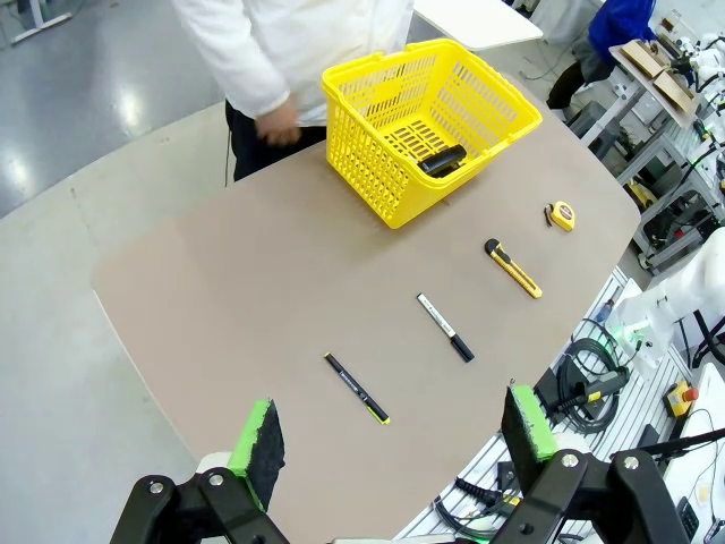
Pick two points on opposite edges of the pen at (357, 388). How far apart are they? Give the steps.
Physical size ≈ 13.4 cm
Edges: (327, 353), (387, 423)
Size in the image = √((387 - 327)² + (423 - 353)²) = 92 px
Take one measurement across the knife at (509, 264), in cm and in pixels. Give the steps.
Physical size ≈ 15.0 cm
Edges: (486, 241), (541, 296)
Size in the image = √((541 - 486)² + (296 - 241)²) = 78 px
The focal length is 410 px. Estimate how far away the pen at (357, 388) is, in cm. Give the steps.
Depth = focal length × physical size / size in the image = 410 × 13.4 / 92 = 59.7 cm
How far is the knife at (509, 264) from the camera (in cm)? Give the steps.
Depth = focal length × physical size / size in the image = 410 × 15.0 / 78 = 78.8 cm
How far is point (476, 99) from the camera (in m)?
0.749
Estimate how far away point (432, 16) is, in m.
1.110
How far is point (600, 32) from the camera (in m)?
1.742
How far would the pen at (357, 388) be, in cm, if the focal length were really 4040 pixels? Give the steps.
Depth = focal length × physical size / size in the image = 4040 × 13.4 / 92 = 588.4 cm
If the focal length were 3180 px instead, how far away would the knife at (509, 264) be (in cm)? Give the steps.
Depth = focal length × physical size / size in the image = 3180 × 15.0 / 78 = 611.5 cm
